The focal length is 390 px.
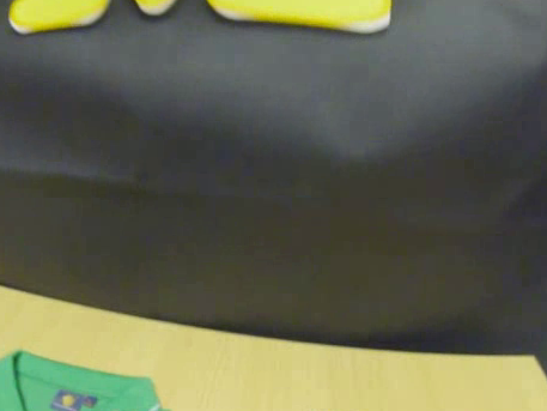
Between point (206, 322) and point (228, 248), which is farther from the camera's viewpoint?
point (206, 322)

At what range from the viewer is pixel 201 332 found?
15.32 inches

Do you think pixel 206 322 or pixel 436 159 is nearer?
pixel 436 159

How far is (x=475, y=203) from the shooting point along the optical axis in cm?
32.8

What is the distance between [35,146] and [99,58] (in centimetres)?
12.2

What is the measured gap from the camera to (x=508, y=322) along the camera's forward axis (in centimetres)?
39.0

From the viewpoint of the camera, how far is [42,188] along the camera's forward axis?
343 mm

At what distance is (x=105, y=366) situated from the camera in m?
0.314

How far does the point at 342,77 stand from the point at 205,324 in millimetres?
322

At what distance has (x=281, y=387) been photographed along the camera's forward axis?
0.329 m

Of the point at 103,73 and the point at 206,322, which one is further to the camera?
the point at 206,322

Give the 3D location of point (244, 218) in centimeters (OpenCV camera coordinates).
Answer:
(-2.6, 1.3, 34.7)

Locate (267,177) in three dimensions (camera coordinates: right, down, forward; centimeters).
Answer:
(-0.5, -2.7, 33.0)

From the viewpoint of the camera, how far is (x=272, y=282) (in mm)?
376

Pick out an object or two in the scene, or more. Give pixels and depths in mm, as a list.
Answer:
- table (359, 391): 334 mm
- shirt (12, 408): 228 mm

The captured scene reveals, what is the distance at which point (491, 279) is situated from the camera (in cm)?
36.4

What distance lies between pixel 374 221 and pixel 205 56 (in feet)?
0.715

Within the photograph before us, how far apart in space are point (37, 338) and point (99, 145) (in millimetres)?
241
